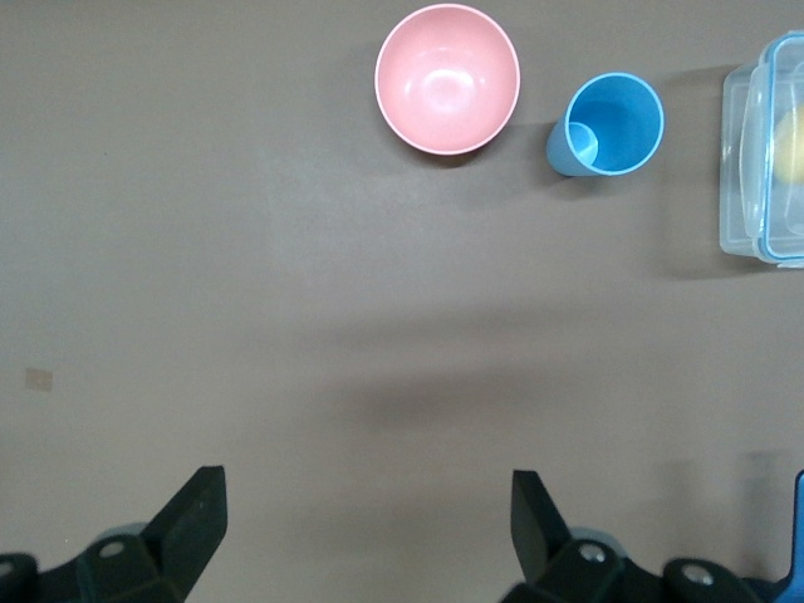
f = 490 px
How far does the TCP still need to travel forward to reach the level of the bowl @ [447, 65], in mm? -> 347
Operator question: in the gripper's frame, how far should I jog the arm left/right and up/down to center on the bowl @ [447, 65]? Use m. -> 0.056 to the right, 0.257 up
